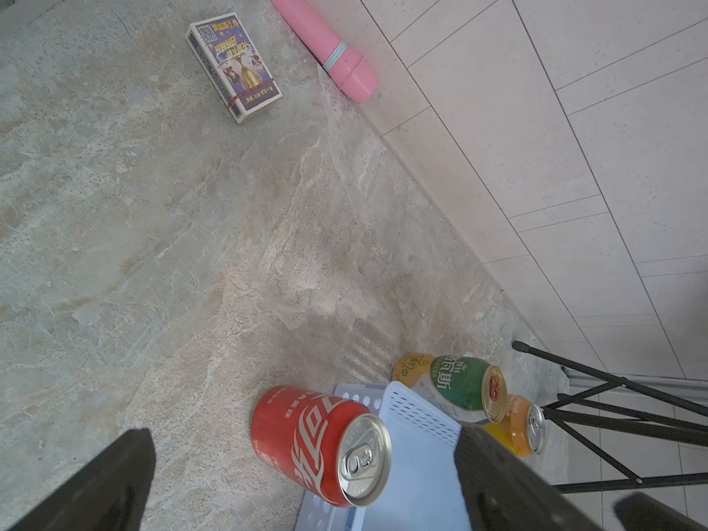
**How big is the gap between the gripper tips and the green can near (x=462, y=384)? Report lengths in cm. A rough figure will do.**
The gap is 30 cm.

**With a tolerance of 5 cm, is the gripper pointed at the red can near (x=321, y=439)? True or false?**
False

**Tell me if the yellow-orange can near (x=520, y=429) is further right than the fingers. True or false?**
True

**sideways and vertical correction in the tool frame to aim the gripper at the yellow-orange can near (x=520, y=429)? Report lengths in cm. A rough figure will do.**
Move the gripper 24 cm right and 25 cm down.

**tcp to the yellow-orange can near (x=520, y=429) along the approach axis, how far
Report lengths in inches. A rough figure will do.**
7 in forward.

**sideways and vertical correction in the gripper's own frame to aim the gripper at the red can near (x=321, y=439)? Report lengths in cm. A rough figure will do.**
To center the red can near (x=321, y=439) on the tool axis, the gripper moves 1 cm right and 11 cm down.

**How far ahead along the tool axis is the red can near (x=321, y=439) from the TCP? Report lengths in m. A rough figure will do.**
Approx. 0.08 m.

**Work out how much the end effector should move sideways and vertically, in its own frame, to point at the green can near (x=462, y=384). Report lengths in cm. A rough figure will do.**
The in-plane displacement from the gripper axis to the green can near (x=462, y=384) amounts to 16 cm right and 18 cm down.

